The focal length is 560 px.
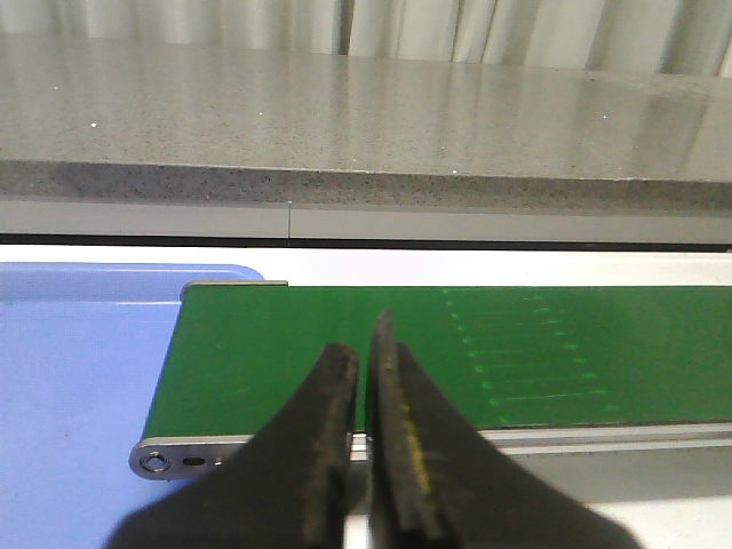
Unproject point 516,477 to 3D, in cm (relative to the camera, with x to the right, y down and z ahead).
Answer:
(1.8, 2.7, 6.7)

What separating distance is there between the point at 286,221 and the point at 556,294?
29.2 cm

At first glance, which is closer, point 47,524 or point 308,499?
point 308,499

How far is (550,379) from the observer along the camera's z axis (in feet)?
1.20

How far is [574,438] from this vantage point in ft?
1.10

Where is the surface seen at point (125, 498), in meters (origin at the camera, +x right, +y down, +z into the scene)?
(-0.146, 0.150, 0.341)

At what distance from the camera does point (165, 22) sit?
1.07 metres

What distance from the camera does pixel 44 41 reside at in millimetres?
1022

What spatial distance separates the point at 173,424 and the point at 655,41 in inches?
47.85

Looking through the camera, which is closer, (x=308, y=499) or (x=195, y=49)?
(x=308, y=499)

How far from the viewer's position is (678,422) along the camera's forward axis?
33.8 centimetres

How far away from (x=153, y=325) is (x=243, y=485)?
452mm

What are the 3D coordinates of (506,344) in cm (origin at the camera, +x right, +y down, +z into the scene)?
(9.8, 6.7, 39.4)

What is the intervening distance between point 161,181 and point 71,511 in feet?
1.07

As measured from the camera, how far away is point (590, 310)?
0.44 m

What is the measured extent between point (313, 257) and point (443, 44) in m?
0.68

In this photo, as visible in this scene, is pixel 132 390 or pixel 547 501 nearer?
pixel 547 501

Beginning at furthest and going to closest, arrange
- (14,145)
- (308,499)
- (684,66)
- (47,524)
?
(684,66), (14,145), (47,524), (308,499)

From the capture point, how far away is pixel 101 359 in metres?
0.44

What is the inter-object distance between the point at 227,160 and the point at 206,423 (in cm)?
33.2

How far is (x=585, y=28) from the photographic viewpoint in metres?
1.13

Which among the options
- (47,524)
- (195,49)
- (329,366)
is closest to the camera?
(329,366)

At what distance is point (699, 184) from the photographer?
639mm
